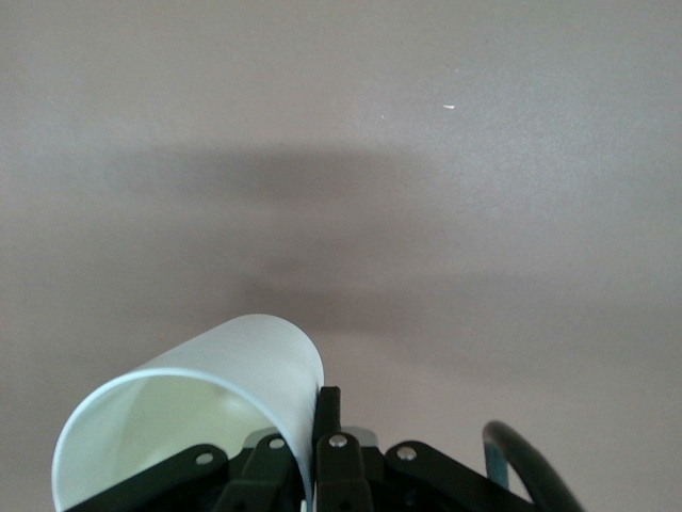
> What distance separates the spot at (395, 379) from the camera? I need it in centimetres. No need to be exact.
28 centimetres.
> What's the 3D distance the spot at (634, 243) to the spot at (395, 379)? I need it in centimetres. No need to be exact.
17 centimetres.
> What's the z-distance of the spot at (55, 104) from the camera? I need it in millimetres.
273 millimetres.
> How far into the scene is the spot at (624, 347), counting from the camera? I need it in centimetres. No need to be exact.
26 centimetres.
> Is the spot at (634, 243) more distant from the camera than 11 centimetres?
Yes.
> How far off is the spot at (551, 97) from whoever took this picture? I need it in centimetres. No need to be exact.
23 centimetres.
